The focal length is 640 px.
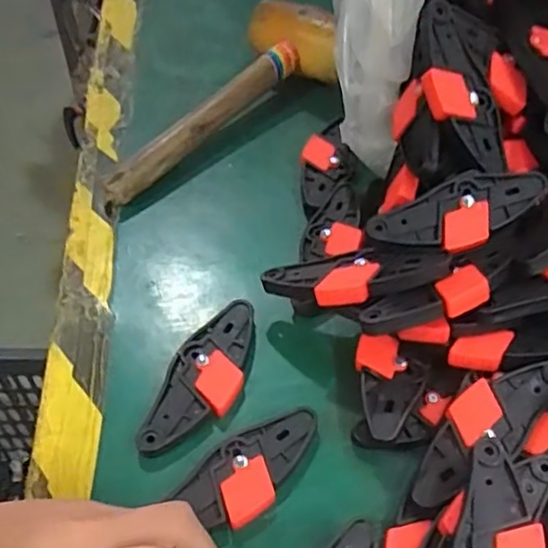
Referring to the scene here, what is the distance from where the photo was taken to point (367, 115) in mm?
526

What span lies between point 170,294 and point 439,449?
0.738 feet

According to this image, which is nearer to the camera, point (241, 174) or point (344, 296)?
point (344, 296)

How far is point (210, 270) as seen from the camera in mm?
499

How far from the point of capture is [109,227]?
52.5cm

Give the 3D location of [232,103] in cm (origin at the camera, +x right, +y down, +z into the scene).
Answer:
(-3.6, -14.8, 60.1)

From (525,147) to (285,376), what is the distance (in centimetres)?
24.9

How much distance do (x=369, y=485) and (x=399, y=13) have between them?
322 millimetres

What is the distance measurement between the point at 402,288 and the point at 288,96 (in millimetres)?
300

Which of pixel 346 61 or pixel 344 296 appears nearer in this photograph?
pixel 344 296

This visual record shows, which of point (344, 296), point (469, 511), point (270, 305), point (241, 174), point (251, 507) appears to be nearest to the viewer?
point (469, 511)

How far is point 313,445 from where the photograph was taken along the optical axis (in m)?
0.39

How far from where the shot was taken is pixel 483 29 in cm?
49.1

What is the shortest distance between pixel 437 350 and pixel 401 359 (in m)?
0.02

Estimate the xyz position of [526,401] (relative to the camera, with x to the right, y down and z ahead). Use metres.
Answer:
(0.154, 0.078, 0.380)

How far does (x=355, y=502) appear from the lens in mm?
373

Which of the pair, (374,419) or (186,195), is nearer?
(374,419)

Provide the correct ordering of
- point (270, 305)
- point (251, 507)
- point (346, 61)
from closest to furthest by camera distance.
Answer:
point (251, 507), point (270, 305), point (346, 61)

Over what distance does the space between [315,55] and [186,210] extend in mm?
210

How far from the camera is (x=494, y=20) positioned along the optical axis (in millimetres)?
505

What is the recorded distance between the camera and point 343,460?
0.39 meters

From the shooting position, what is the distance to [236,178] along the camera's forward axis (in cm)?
57.5

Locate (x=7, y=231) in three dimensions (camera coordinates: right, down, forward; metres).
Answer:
(-0.632, -0.093, 1.593)
